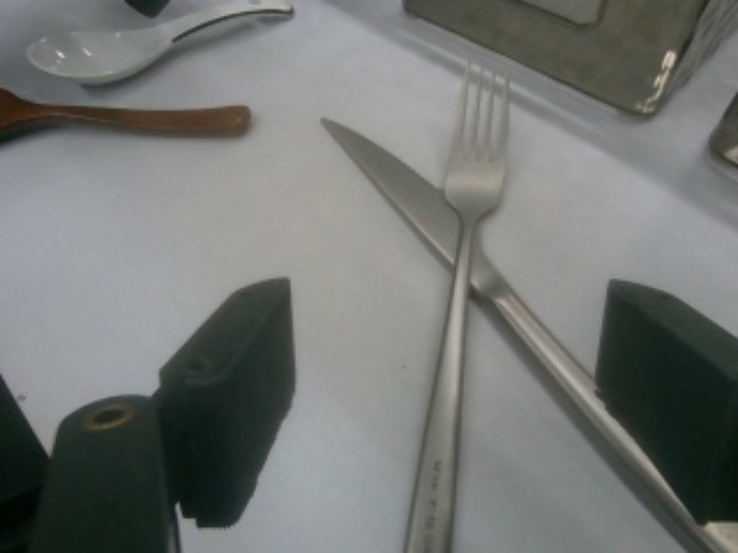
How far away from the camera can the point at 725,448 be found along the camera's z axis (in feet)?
0.214

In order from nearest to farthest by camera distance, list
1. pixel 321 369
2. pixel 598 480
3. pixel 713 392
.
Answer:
pixel 713 392 < pixel 598 480 < pixel 321 369

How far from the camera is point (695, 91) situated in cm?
22.0

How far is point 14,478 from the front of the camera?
0.766 ft

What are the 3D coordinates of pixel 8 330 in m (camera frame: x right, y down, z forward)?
(-0.139, 0.021, 0.202)

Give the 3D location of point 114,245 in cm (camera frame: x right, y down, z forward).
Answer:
(-10.6, -1.3, 21.7)

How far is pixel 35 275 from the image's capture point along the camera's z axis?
214 millimetres

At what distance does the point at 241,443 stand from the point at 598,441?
12.3 cm

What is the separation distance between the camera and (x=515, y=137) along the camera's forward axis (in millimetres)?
220

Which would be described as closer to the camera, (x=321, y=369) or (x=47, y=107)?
(x=321, y=369)

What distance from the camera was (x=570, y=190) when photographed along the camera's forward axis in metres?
0.201

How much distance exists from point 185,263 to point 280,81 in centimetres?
11.1

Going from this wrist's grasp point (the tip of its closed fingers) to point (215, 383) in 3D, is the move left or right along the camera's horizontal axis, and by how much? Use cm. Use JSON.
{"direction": "left", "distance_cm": 3.6}

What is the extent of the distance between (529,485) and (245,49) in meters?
0.254

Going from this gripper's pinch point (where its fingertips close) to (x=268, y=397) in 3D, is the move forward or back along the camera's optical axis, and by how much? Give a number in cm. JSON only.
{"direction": "back", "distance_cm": 2.8}

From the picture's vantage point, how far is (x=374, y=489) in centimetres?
15.4

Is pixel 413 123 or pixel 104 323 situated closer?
pixel 104 323

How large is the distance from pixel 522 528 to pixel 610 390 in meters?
0.072

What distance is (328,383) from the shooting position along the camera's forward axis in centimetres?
17.3

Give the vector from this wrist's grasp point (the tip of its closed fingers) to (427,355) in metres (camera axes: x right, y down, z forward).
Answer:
(0.005, 0.021, 0.062)

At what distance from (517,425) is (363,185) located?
11.6 cm

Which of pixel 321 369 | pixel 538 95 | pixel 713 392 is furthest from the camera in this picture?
pixel 538 95

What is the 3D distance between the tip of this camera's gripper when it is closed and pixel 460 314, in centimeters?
6.6

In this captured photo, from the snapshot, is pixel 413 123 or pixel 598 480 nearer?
pixel 598 480

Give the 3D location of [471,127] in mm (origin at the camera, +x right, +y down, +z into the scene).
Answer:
(46, -67, 223)

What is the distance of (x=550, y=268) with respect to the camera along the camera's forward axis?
184 millimetres
